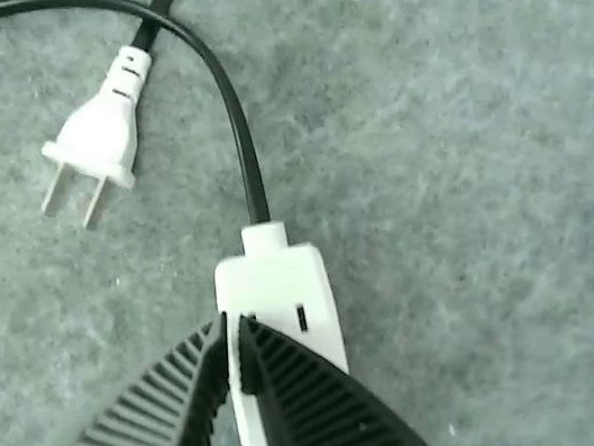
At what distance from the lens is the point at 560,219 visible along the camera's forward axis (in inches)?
5.51

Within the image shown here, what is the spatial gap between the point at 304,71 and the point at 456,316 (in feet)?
0.25

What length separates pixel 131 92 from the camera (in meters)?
0.13

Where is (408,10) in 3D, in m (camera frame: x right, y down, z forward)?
(0.029, -0.056, 0.138)

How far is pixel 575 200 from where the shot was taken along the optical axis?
0.14 m

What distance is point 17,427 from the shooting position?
0.13 metres

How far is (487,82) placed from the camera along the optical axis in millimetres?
139

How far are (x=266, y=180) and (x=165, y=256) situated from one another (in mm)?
33

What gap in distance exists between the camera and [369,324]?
13.3 centimetres

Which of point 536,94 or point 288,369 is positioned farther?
point 536,94

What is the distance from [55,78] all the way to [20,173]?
0.088 feet

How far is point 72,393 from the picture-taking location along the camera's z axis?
13.0cm

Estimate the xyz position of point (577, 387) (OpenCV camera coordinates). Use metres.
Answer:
(0.074, 0.044, 0.139)

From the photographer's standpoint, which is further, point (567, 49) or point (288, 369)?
point (567, 49)

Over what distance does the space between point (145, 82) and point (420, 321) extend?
0.10m

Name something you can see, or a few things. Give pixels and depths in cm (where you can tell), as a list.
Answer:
- white outlet socket (289,293)
- white two-prong plug (94,149): 12.9 cm

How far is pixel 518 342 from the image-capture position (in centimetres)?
13.8
